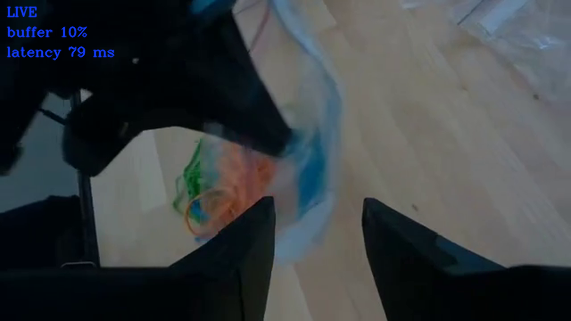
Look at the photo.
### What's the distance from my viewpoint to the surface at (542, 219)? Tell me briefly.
Roughly 27.0 cm from the viewpoint.

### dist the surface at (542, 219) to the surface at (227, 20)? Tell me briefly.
My estimate is 32.3 cm.

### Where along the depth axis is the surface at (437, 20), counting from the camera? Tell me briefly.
Around 35.3 cm.

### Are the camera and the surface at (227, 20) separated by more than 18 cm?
No.

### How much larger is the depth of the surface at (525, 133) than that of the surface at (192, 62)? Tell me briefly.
By about 17.6 cm.

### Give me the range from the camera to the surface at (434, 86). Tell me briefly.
About 33.2 cm.

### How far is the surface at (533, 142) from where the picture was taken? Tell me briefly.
It's about 29.0 cm away.

